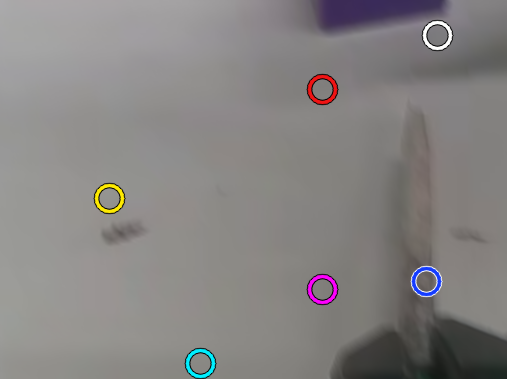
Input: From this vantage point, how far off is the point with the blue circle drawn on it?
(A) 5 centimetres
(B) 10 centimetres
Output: (B)
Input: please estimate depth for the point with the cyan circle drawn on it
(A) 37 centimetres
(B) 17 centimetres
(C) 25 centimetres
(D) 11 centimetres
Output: (D)
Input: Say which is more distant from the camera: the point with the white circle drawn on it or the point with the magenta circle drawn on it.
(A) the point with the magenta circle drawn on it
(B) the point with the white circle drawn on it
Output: (B)
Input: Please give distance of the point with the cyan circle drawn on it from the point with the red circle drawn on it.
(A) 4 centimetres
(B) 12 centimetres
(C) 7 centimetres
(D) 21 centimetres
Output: (C)
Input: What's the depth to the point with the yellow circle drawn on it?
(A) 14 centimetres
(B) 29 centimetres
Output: (A)
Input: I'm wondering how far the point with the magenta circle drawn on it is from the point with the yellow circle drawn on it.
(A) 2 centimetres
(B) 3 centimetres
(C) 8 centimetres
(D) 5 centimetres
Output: (D)
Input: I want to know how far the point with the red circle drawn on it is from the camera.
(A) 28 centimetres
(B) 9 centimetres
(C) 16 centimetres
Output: (C)
